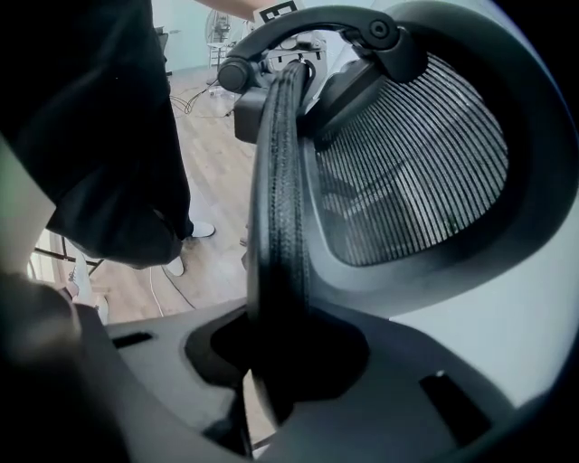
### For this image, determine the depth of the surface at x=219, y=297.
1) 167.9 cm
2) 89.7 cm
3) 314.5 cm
2

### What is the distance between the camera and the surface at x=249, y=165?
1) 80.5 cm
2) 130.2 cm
2

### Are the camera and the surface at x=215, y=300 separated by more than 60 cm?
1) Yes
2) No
1

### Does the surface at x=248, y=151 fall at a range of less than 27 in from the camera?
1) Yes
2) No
2

